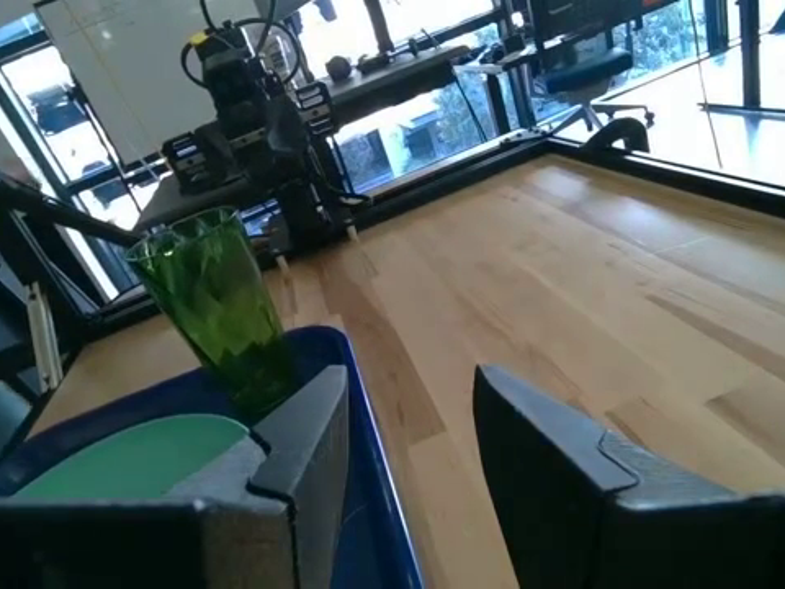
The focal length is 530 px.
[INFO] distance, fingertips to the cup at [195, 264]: 30 cm
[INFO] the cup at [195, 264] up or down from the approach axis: down
